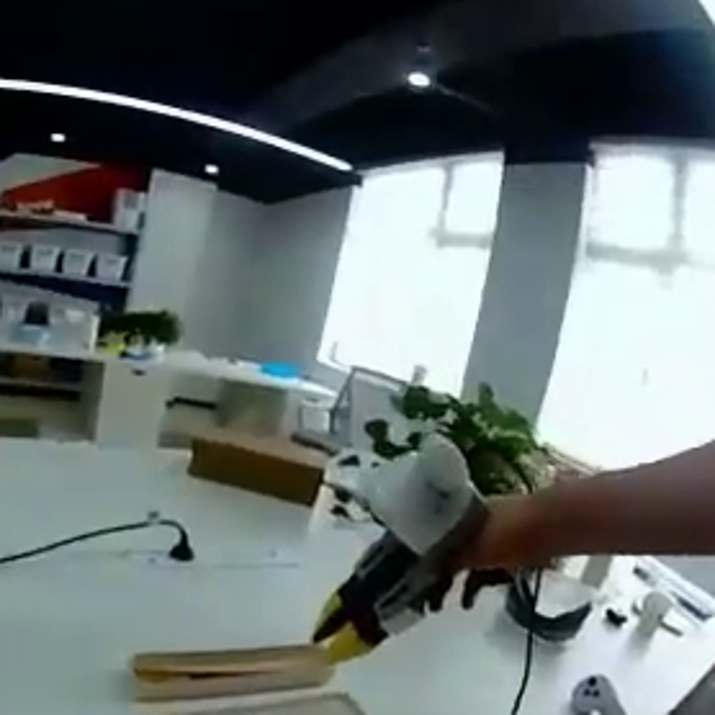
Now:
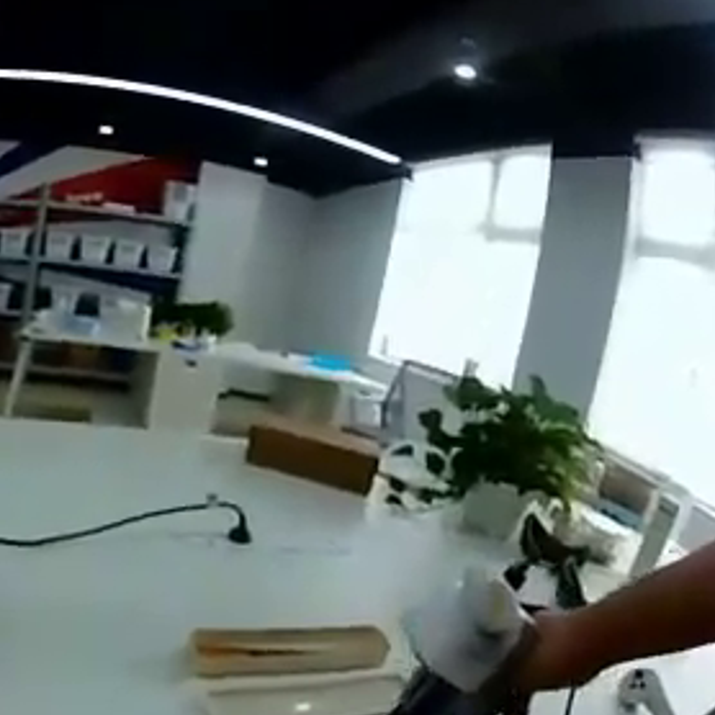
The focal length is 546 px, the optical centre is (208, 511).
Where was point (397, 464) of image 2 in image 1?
[343, 474]
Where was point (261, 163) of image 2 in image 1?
[211, 171]
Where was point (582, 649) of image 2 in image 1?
moved
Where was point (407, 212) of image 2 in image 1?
[357, 219]
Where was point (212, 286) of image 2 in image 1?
[161, 295]
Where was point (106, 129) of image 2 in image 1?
[58, 137]
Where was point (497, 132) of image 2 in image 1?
[450, 139]
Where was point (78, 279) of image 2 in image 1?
[27, 288]
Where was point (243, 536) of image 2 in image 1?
[185, 553]
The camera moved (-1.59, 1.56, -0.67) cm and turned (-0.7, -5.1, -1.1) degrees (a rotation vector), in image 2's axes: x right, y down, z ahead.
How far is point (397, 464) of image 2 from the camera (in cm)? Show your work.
In image 1: (343, 474)
Lens distortion: too large to triangulate
Depth: about 117.8 cm
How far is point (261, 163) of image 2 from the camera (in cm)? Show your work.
In image 1: (211, 171)
Lens distortion: too large to triangulate
Depth: about 537.7 cm
